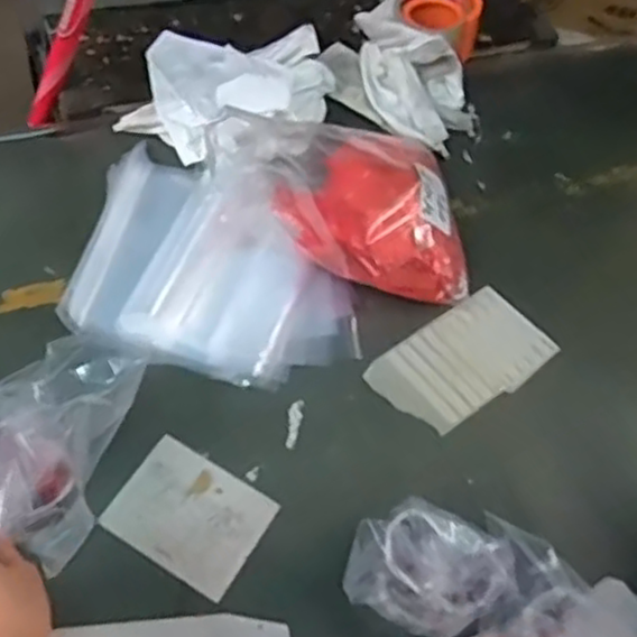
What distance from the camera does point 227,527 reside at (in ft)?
1.900

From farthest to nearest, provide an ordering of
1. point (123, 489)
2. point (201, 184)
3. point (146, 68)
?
1. point (146, 68)
2. point (201, 184)
3. point (123, 489)

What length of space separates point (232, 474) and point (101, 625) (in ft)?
0.459

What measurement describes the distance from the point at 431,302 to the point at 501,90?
16.07 inches

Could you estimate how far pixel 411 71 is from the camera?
32.12 inches

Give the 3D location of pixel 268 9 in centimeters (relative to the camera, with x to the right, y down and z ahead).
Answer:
(-6.0, -36.3, 91.7)

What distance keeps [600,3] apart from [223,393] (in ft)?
4.358

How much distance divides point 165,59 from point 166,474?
0.468m

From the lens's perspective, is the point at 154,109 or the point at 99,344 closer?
the point at 99,344

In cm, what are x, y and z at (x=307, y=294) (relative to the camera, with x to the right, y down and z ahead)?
(-1.1, -2.2, 69.4)

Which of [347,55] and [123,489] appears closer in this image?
[123,489]

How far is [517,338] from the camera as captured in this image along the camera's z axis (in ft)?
2.312

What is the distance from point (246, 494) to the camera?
0.595 metres

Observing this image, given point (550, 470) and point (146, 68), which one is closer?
point (550, 470)

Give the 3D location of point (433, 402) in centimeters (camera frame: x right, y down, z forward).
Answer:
(9.2, 6.8, 66.4)

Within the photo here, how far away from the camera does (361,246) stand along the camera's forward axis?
26.65 inches

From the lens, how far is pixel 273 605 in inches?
21.87

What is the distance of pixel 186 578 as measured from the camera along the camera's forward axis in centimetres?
55.3

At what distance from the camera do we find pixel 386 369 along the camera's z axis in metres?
0.674

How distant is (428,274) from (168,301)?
224 mm

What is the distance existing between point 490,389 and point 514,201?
0.735 ft

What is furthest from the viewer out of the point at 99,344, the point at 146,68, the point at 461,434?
the point at 146,68

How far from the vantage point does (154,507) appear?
576mm
